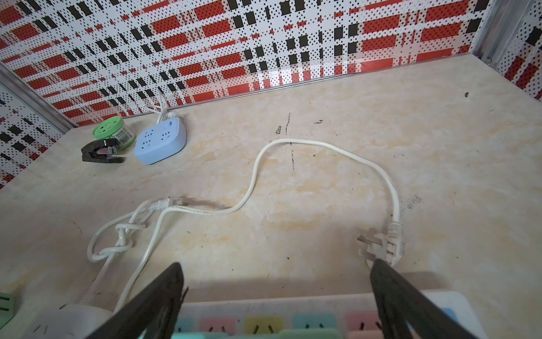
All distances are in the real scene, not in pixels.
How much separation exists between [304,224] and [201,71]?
1.604 feet

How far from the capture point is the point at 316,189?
0.860 feet

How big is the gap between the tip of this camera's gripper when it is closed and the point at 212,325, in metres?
0.120

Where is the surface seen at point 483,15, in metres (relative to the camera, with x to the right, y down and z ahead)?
(0.403, -0.270, 0.363)

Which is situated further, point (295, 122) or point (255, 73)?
point (255, 73)

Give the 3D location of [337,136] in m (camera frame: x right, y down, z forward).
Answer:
(0.106, -0.045, 0.317)

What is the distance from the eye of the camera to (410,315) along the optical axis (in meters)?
0.067

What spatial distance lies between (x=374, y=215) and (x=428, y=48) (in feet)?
1.359

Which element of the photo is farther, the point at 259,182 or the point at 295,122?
the point at 295,122

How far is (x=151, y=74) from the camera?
0.540m

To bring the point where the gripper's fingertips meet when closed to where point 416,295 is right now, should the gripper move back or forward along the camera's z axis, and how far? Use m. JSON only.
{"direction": "back", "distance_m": 0.025}

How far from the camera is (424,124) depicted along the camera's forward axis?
289 millimetres

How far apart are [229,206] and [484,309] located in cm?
27.5

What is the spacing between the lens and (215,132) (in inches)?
16.25

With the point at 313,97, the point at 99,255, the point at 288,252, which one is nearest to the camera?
the point at 288,252

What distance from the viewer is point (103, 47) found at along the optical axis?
1.618 feet

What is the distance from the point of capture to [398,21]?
395 millimetres

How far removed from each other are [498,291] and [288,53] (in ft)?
1.648

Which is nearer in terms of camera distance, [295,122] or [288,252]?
[288,252]

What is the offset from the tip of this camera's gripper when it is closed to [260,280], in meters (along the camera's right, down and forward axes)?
(-0.014, 0.068, 0.113)

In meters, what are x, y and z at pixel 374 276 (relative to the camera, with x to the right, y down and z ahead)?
(0.048, 0.050, 0.090)

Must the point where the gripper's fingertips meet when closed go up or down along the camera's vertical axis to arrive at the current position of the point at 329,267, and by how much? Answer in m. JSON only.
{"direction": "down", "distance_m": 0.051}

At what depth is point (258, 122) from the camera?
1.305 ft

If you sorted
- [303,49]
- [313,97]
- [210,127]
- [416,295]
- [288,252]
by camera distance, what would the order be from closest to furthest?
[416,295], [288,252], [313,97], [210,127], [303,49]

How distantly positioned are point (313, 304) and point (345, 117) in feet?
0.921

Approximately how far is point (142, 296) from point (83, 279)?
306mm

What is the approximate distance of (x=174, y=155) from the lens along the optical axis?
39.6 centimetres
